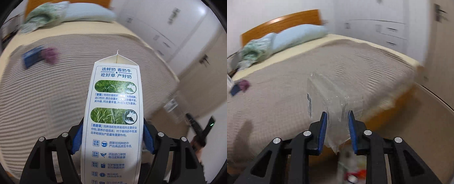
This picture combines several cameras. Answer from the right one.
> Where along the depth axis is the wooden headboard @ [286, 23], counting from the camera (centimeters)?
about 142.0 centimetres
> Is the spot at pixel [397, 41] in front of the spot at pixel [345, 10], as seen from the camera? (yes/no)
yes
> The spot at pixel [257, 67] is how far from the camera (centimeters)?
about 78.9 centimetres
> What's the distance to the spot at pixel [285, 134] from the camera position (centimeters)?
about 23.6 centimetres
> what's the real distance the spot at pixel [257, 67] to the wooden headboard @ [286, 23]
Answer in centimeters.
about 123.9 centimetres
> Which has the larger depth value, the spot at pixel [383, 24] or the spot at pixel [336, 66]?
the spot at pixel [383, 24]
> How far is the spot at pixel [294, 81] from me, looking through this camera (centimeters)?
about 44.6 centimetres
